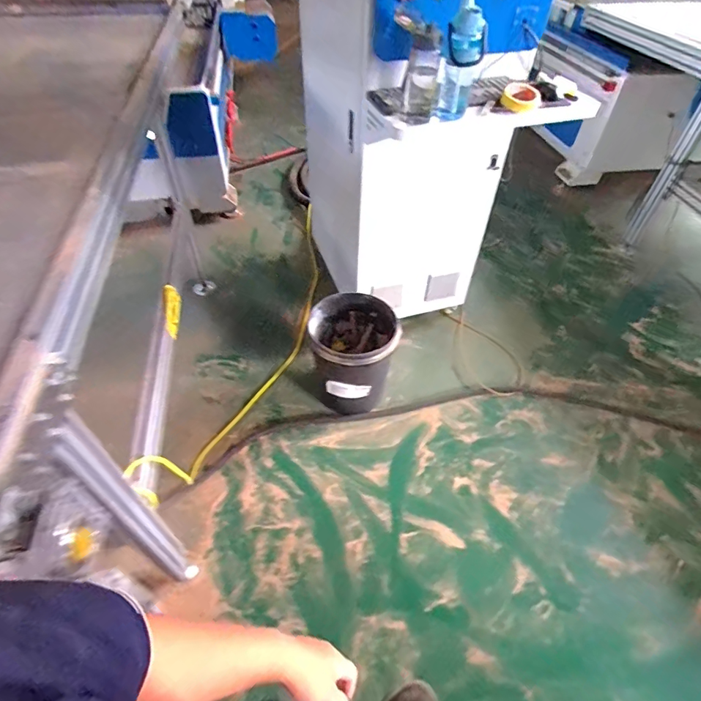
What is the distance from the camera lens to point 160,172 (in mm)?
1774

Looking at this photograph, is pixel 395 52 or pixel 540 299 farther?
pixel 540 299

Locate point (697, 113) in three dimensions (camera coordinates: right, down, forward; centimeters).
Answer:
(141.2, -96.4, 174.1)

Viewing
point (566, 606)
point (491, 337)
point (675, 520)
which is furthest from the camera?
point (491, 337)

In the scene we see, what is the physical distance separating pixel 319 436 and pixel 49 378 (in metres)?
1.02

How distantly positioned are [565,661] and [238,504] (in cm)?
101.4

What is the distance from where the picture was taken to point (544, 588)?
4.039 ft

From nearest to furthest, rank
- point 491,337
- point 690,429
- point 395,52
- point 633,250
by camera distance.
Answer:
1. point 395,52
2. point 690,429
3. point 491,337
4. point 633,250

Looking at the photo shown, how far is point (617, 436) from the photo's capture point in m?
1.55

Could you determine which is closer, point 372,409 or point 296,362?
point 372,409

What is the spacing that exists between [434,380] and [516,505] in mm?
535

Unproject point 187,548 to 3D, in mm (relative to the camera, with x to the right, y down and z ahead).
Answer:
(-518, 628, 1372)

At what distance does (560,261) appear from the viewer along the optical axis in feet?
7.13

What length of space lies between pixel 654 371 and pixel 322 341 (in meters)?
1.34

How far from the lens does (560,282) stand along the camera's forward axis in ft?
7.22

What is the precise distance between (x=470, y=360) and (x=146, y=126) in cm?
143.8

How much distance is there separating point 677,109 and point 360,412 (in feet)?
7.30

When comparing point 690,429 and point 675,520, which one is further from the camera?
point 690,429

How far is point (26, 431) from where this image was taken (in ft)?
1.97

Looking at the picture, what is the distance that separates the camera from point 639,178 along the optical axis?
92.37 inches

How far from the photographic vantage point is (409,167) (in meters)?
1.36

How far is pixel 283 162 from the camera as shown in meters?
2.54

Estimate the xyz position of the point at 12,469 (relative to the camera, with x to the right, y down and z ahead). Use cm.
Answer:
(-41.5, 14.5, 53.0)
